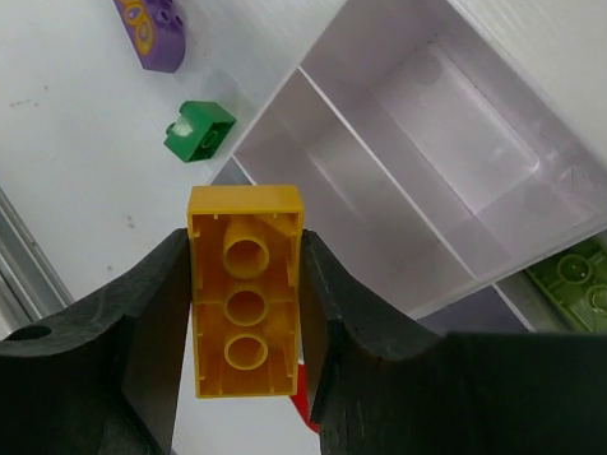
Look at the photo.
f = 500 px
**With y growing downward, would a filter keeping objects whose y is greater than the y of the yellow lego located at column 244, row 226 keep the green lego located at column 200, row 126?**
no

**If the green lego located at column 200, row 126 were shoved to the right across the picture, would it head toward the middle or the edge?**
the middle

